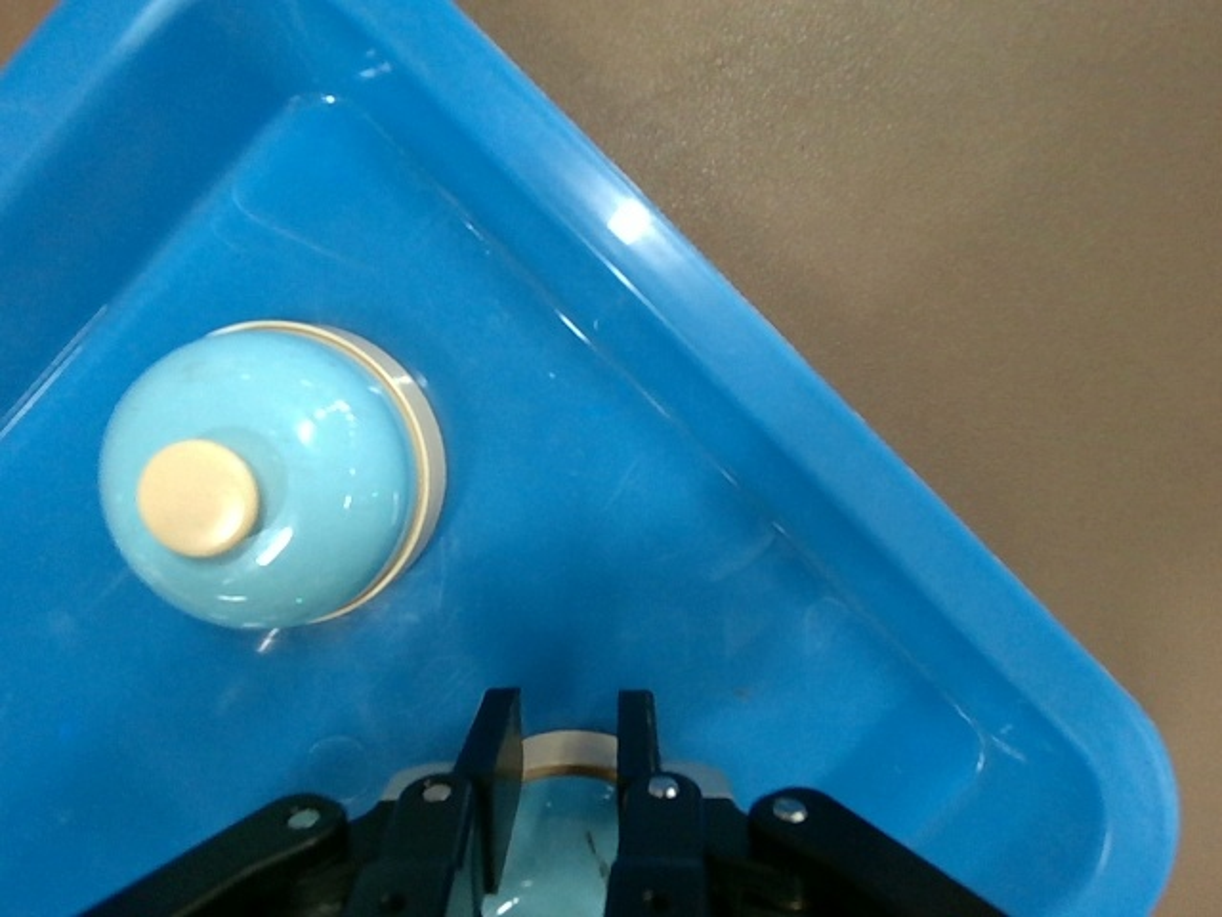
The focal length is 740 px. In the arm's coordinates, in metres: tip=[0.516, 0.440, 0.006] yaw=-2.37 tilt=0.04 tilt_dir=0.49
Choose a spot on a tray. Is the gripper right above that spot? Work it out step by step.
Tray: pixel (676, 520)
Where the gripper would land: (566, 730)
Offset right in the image: about 0.025 m
Offset up in the image: about 0.046 m
Image right, in the arm's axes = (cos(yaw), sin(yaw)) = (cos(-2.37), sin(-2.37)) = (-0.717, -0.697)
Image up, in the arm's axes = (-sin(yaw), cos(yaw)) = (0.697, -0.717)
Move = offset right * image right + offset up * image up = 0.025 * (-0.717, -0.697) + 0.046 * (0.697, -0.717) = (0.014, -0.050) m
New position = tip + move = (0.516, 0.440) + (0.014, -0.050) = (0.530, 0.390) m
Length of the move = sqrt(0.014^2 + (-0.050)^2) = 0.052 m
Lined up (within 0.02 m)? 0.052 >= 0.02, so no
